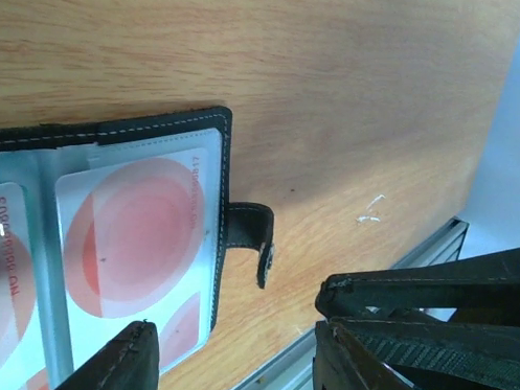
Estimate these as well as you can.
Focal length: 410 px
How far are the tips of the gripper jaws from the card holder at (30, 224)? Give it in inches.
Around 2in, I'd say.
